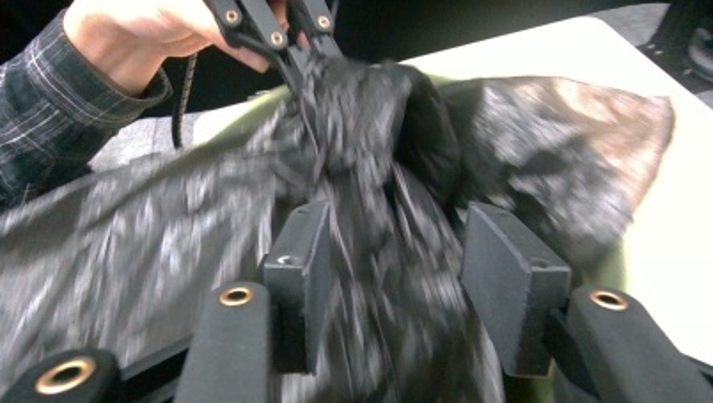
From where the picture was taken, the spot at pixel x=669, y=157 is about 15.6 in away.
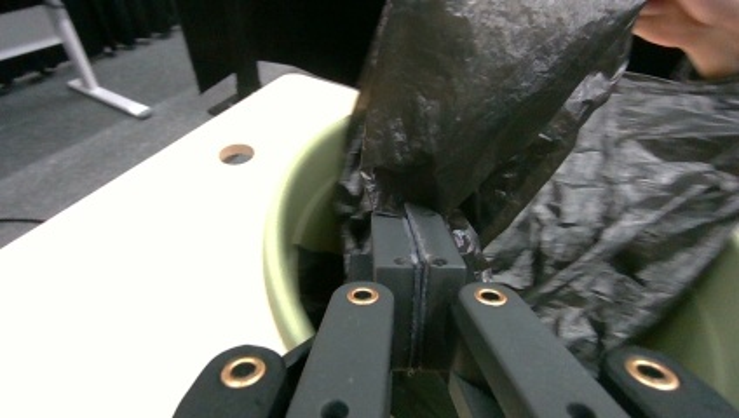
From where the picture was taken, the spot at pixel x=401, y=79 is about 4.2 in away.
